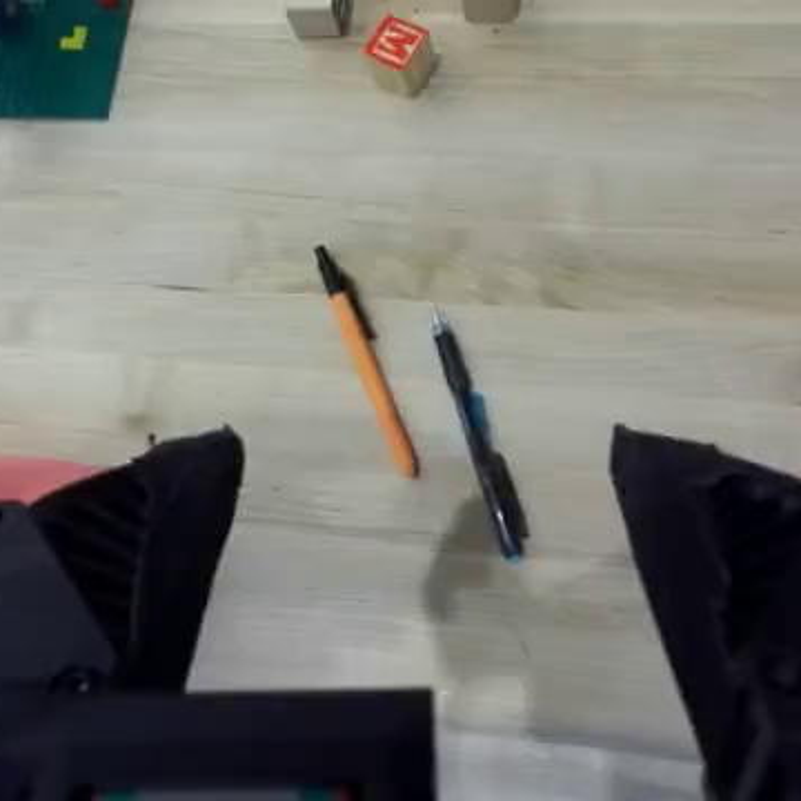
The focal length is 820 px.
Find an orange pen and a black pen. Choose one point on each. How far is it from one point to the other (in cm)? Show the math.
Orange pen: pixel (350, 314), depth ≈ 46.1 cm
Black pen: pixel (492, 475), depth ≈ 43.0 cm
Difference in the image plane ≈ 11.7 cm
Depth difference = 46.1 − 43.0 = 3.1 cm
Straight-line distance = √(difference in the image plane² + depth difference²) = √(11.7² + 3.1²) = 12.1 cm
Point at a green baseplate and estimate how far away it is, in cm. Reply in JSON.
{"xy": [43, 81], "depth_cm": 53.9}
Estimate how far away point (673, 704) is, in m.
0.40
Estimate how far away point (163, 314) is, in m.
0.49
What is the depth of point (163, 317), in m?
0.49
